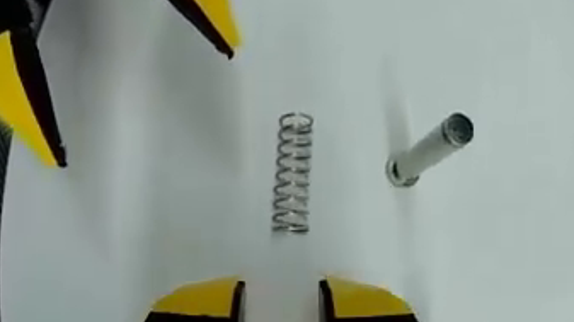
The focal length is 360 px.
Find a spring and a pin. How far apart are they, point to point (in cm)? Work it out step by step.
Spring: pixel (293, 169), depth ≈ 16.2 cm
Pin: pixel (430, 150), depth ≈ 12.4 cm
Gap in the image plane ≈ 4.9 cm
Depth gap = 16.2 − 12.4 = 3.8 cm
Distance = √(gap in the image plane² + depth gap²) = √(4.9² + 3.8²) = 6.2 cm
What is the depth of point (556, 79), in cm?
18.4
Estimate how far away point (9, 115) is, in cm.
9.4
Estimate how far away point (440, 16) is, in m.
0.198
